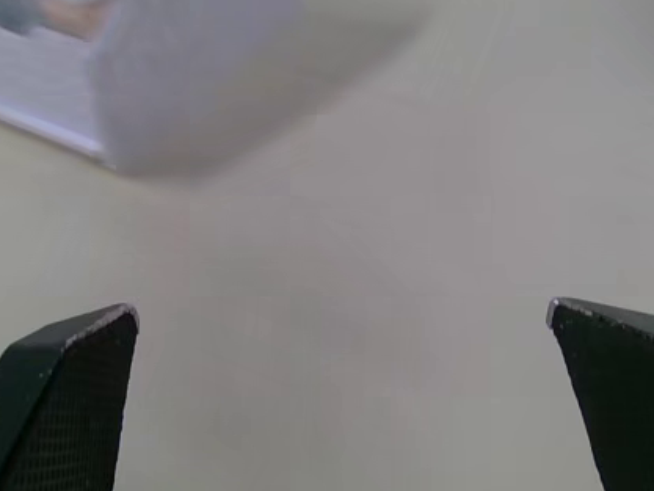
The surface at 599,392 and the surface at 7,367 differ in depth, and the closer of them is the surface at 7,367.
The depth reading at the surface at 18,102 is thirty-one centimetres.
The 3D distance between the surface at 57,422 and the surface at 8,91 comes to twenty-nine centimetres.
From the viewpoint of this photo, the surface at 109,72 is twenty-eight centimetres away.
